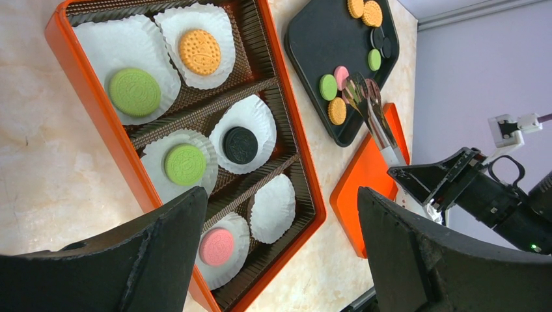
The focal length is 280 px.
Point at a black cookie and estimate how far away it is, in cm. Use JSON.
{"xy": [240, 145], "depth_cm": 34.5}
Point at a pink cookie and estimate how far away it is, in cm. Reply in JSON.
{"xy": [217, 242], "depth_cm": 32.9}
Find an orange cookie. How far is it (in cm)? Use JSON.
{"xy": [198, 47], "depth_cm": 29.9}
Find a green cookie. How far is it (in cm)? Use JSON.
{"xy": [135, 90], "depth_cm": 25.6}
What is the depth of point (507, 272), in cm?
5.0
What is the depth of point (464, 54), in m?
0.789
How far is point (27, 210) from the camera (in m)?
0.217
